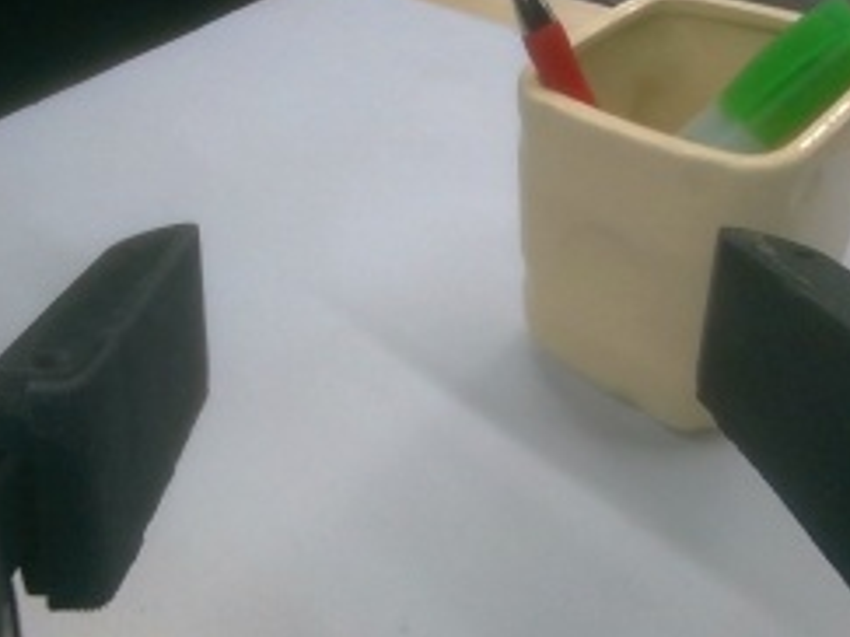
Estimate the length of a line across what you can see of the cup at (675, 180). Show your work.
True size: about 13.1 cm
Edge pixels: (594, 384), (746, 4)
Apparent size = sqrt((746 - 594)^2 + (384 - 4)^2) = 409 px
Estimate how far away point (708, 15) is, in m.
0.24
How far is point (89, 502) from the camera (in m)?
0.07
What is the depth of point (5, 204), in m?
0.40
